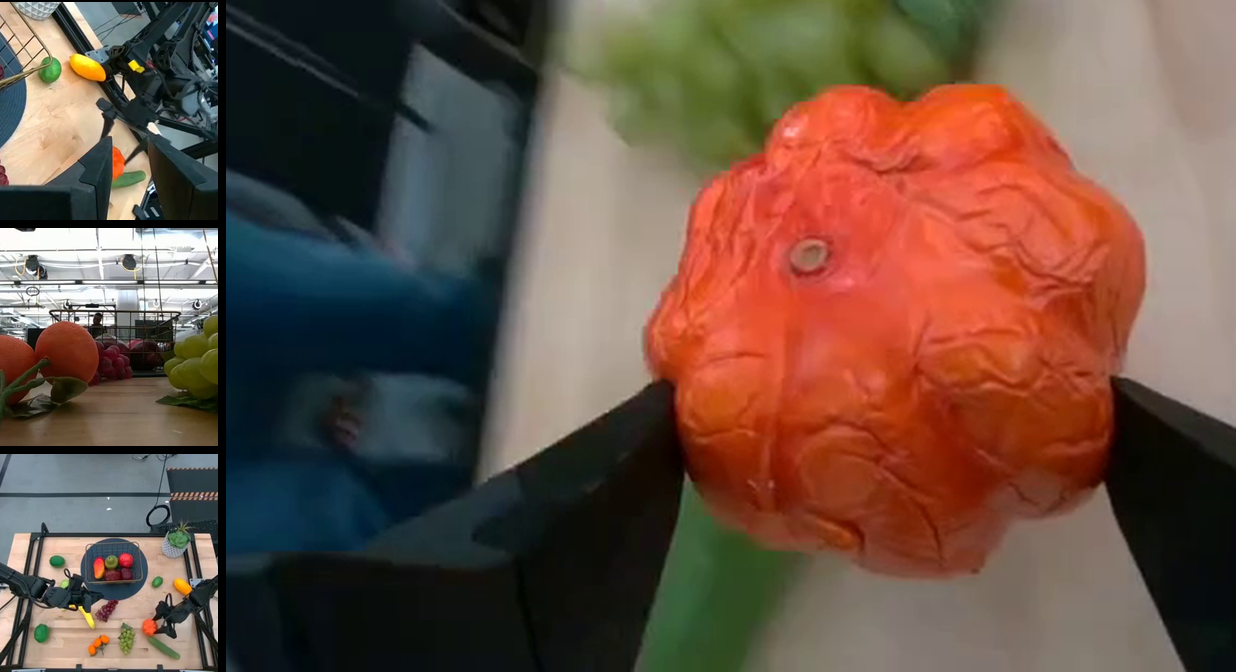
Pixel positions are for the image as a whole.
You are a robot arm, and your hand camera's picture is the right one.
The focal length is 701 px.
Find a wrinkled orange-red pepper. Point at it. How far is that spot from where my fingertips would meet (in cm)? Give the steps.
Where the fingertips would meet: pixel (886, 407), depth ≈ 10.9 cm
Wrinkled orange-red pepper: pixel (892, 329), depth ≈ 9.1 cm
Forward = object depth − fingertip depth = 9.1 − 10.9 = -1.8 cm
Right of the fingertips ≈ -0.1 cm
Down from the fingertips ≈ -1.3 cm
Distance = √(forward² + right² + down²) = √((-1.8)² + (-0.1)² + (-1.3)²) = 2.2 cm
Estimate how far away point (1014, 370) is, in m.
0.086
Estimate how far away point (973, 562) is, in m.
0.094
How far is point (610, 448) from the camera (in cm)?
8.0
